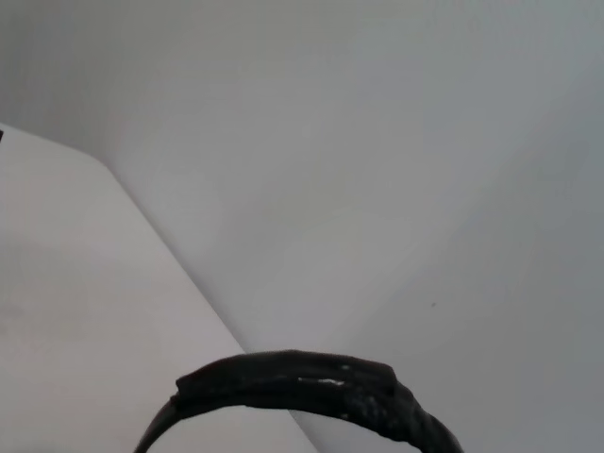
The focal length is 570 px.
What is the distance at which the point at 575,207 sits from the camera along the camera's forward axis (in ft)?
1.32

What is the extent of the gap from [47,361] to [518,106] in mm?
375

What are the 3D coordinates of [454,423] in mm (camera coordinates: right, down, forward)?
(108, 145, 426)

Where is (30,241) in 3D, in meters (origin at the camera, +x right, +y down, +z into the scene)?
(-0.224, 0.011, 0.465)

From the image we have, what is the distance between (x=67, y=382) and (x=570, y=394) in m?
0.33

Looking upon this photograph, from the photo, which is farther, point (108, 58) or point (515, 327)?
point (108, 58)

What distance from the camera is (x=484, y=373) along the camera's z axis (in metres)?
0.42

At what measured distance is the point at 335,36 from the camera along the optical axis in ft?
1.80

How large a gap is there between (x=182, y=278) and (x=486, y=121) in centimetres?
32.6

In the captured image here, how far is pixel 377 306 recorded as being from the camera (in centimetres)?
47.5

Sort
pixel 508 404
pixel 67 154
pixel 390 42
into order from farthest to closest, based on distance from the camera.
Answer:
pixel 67 154 > pixel 390 42 > pixel 508 404

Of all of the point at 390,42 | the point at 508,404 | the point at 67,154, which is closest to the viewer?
the point at 508,404

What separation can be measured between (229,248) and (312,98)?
6.70 inches

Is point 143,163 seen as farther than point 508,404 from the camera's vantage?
Yes

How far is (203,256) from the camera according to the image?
59.6 centimetres

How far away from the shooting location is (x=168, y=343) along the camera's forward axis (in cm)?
46.4

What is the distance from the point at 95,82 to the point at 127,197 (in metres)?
0.20

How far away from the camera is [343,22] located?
0.55 meters

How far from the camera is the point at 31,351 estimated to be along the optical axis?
36.0 cm

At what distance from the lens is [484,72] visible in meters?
0.46

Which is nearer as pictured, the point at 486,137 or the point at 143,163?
the point at 486,137

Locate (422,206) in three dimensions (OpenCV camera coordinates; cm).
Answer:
(9.3, -1.8, 46.7)

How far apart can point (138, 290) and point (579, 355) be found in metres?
0.35
